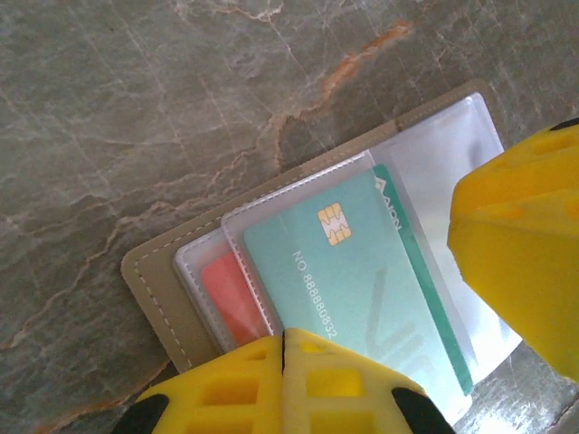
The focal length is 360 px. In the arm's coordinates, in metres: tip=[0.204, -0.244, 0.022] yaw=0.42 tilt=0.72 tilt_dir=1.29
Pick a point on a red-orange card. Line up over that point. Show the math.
Red-orange card: at (225, 289)
Spot straight below the gripper: (268, 338)
Gap right in the picture ~ -0.016 m
Gap up in the picture ~ 0.017 m
Picture right, in the arm's axes = (cos(yaw), sin(yaw)) = (cos(0.42), sin(0.42)) = (0.913, 0.408)
Picture up, in the arm's axes = (-sin(yaw), cos(yaw)) = (-0.408, 0.913)
Move = gap right * picture right + gap up * picture up = -0.016 * (0.913, 0.408) + 0.017 * (-0.408, 0.913) = (-0.022, 0.009) m
Goal = tip + move = (0.204, -0.244) + (-0.022, 0.009) = (0.182, -0.235) m
Distance to move = sqrt((-0.022)**2 + 0.009**2) = 0.024 m
Lined up to begin with (within 0.02 m)? 0.024 >= 0.02, so no
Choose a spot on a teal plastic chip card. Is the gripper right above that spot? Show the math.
Teal plastic chip card: at (362, 271)
Spot straight below the gripper: (268, 338)
Gap right in the picture ~ 0.026 m
Gap up in the picture ~ 0.019 m
Picture right, in the arm's axes = (cos(yaw), sin(yaw)) = (cos(0.42), sin(0.42)) = (0.913, 0.408)
Picture up, in the arm's axes = (-sin(yaw), cos(yaw)) = (-0.408, 0.913)
Move = gap right * picture right + gap up * picture up = 0.026 * (0.913, 0.408) + 0.019 * (-0.408, 0.913) = (0.016, 0.028) m
Goal = tip + move = (0.204, -0.244) + (0.016, 0.028) = (0.220, -0.216) m
Distance to move = sqrt(0.016**2 + 0.028**2) = 0.032 m
Lined up (within 0.02 m)? 0.032 >= 0.02, so no
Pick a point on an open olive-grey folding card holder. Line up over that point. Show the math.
Open olive-grey folding card holder: at (149, 289)
Spot straight below the gripper: (268, 338)
Gap right in the picture ~ -0.034 m
Gap up in the picture ~ 0.017 m
Picture right, in the arm's axes = (cos(yaw), sin(yaw)) = (cos(0.42), sin(0.42)) = (0.913, 0.408)
Picture up, in the arm's axes = (-sin(yaw), cos(yaw)) = (-0.408, 0.913)
Move = gap right * picture right + gap up * picture up = -0.034 * (0.913, 0.408) + 0.017 * (-0.408, 0.913) = (-0.038, 0.002) m
Goal = tip + move = (0.204, -0.244) + (-0.038, 0.002) = (0.166, -0.242) m
Distance to move = sqrt((-0.038)**2 + 0.002**2) = 0.038 m
Lined up to begin with (within 0.02 m)? 0.038 >= 0.02, so no
